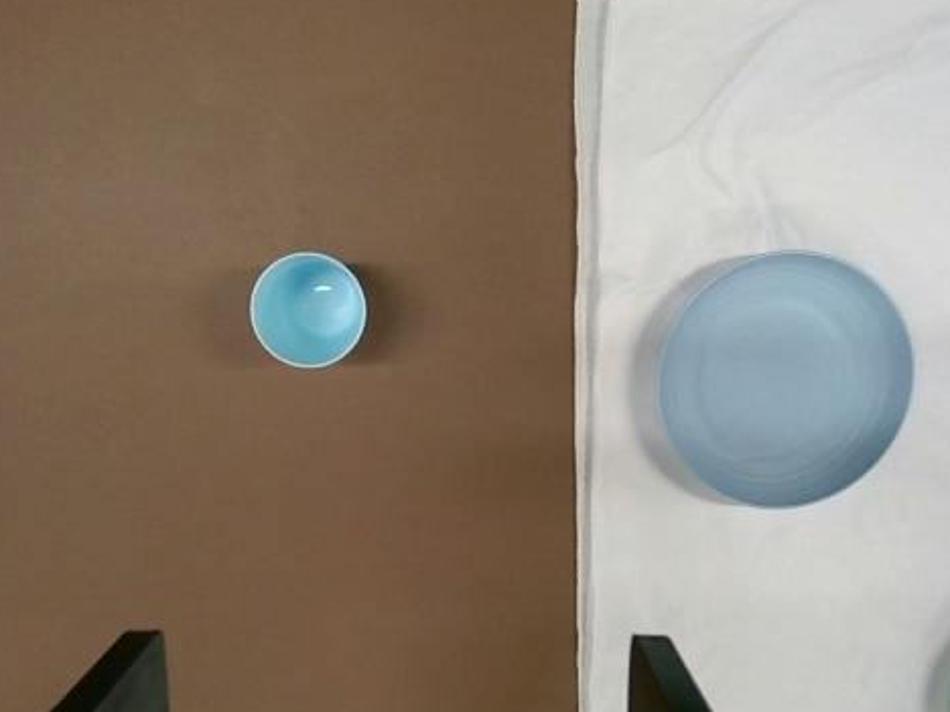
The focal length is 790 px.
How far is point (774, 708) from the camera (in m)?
0.659
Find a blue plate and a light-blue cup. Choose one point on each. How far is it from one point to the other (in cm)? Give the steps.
Blue plate: pixel (786, 360), depth ≈ 60.8 cm
Light-blue cup: pixel (307, 299), depth ≈ 59.4 cm
Offset in the image plane ≈ 37.1 cm
Depth offset = 60.8 − 59.4 = 1.4 cm
Total distance = √(offset in the image plane² + depth offset²) = √(37.1² + 1.4²) = 37.1 cm
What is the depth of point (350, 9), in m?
0.570
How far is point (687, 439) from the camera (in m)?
0.608
